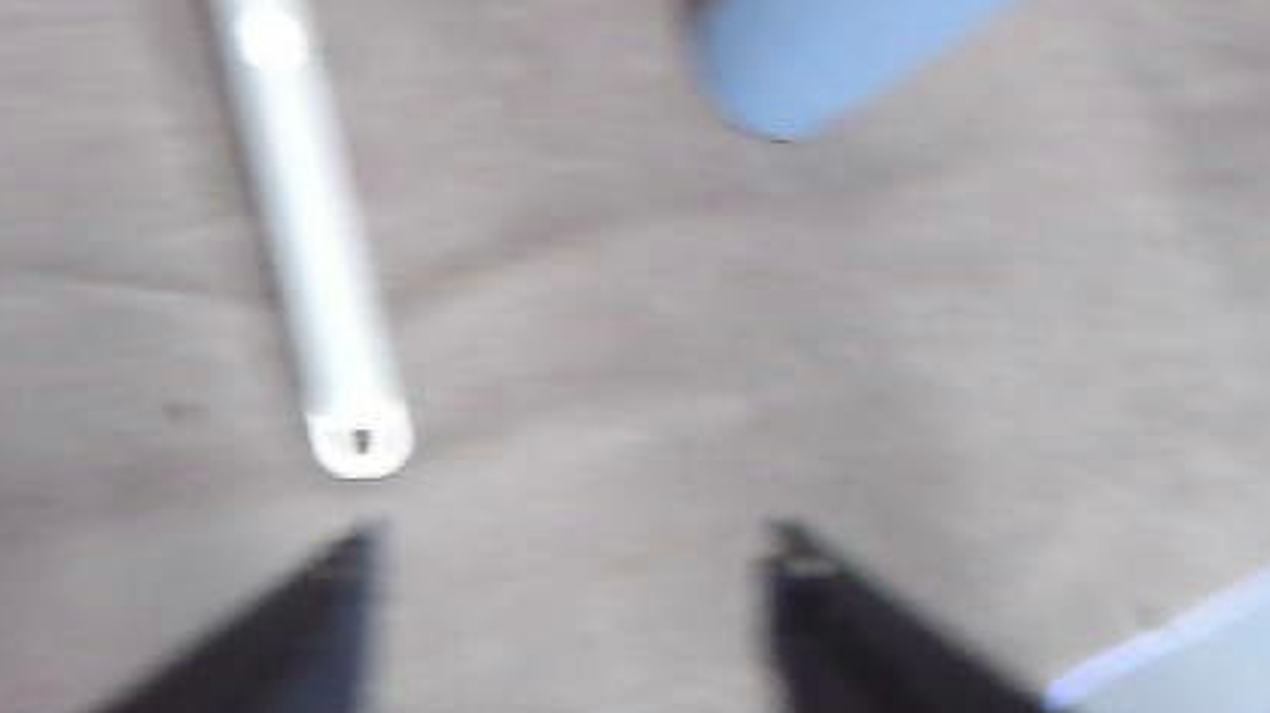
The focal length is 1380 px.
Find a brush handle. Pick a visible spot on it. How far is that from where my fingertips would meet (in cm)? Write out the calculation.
Where the fingertips would meet: pixel (574, 571), depth ≈ 13.3 cm
Brush handle: pixel (278, 77), depth ≈ 37.0 cm
Forward = object depth - fingertip depth = 37.0 - 13.3 = 23.7 cm
Right of the fingertips ≈ -7.9 cm
Down from the fingertips ≈ -8.4 cm
Distance = √(forward² + right² + down²) = √(23.7² + (-7.9)² + (-8.4)²) = 26.4 cm
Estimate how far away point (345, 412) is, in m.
0.351
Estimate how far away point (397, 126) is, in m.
0.400
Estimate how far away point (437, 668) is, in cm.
33.7
